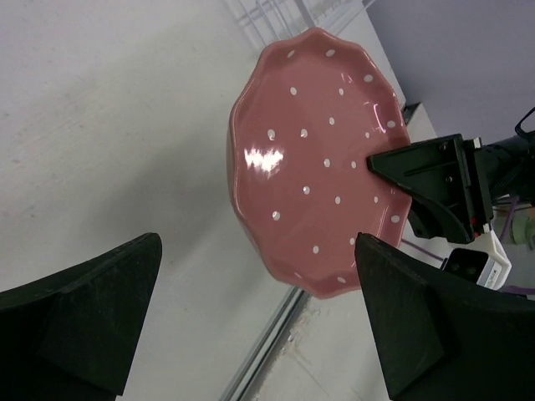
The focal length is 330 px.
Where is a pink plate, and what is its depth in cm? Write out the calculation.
Pixel: (316, 109)
Edges: (280, 42), (357, 287)
Size in pixels = √((357 − 280)² + (287 − 42)²) = 257 px
True size ≈ 17.7 cm
Depth = focal length × true size / size in pixels = 330 × 17.7 / 257 = 22.7 cm
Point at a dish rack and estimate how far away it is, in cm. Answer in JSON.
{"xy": [268, 21], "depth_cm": 49.3}
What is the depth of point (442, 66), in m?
0.73
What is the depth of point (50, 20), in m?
0.30
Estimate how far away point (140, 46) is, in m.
0.36
